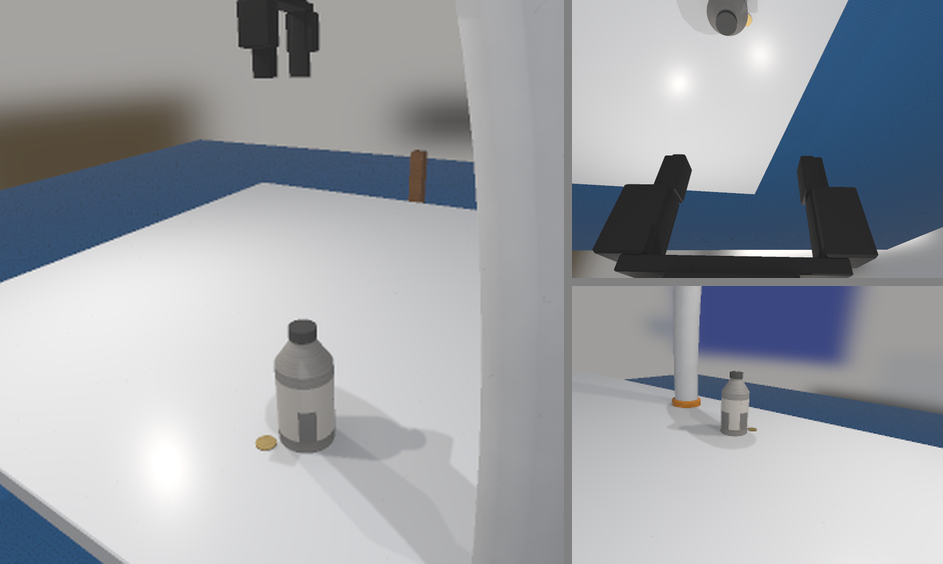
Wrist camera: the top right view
Q: How far does the TCP still need to travel forward to reach the level of the bottle? Use m. A rough figure will do. Return JSON.
A: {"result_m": 0.24}
Q: Is the bottle sitting left or right of the fingertips? Return JSON.
A: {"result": "left"}
